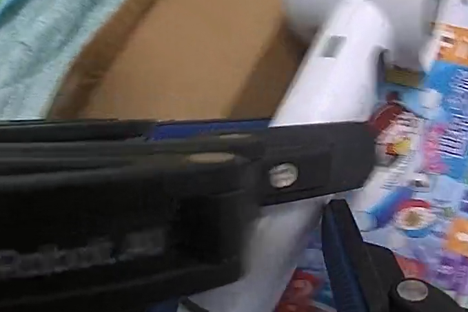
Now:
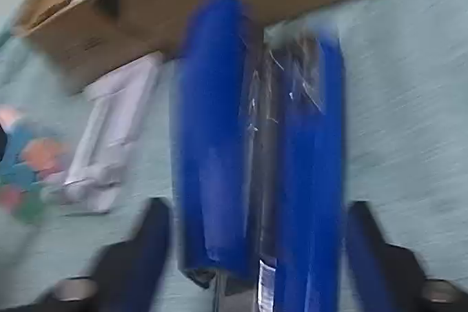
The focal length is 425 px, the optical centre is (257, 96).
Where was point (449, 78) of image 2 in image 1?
out of view
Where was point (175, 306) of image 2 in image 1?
out of view
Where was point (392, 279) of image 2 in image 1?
on the gripper
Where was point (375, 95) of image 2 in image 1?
out of view
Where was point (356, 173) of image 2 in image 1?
out of view
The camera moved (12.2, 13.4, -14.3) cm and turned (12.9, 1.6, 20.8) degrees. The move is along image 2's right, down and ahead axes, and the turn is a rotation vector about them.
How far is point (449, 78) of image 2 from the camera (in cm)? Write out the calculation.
Same point in image 1: out of view, so can't triangulate
Estimated depth ≈ 15.3 cm
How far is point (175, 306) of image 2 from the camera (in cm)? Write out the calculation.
Same point in image 1: out of view, so can't triangulate
Estimated depth ≈ 16.0 cm
